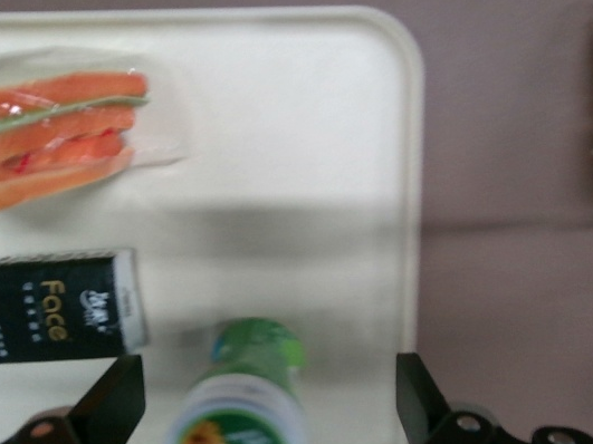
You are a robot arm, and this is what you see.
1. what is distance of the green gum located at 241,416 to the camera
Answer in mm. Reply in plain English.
It's about 162 mm away.
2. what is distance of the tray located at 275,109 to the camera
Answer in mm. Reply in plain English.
It's about 223 mm away.
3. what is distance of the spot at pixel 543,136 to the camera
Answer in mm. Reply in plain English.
It's about 220 mm away.
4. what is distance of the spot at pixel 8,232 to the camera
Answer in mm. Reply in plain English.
It's about 240 mm away.
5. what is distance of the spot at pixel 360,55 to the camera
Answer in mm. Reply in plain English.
It's about 216 mm away.
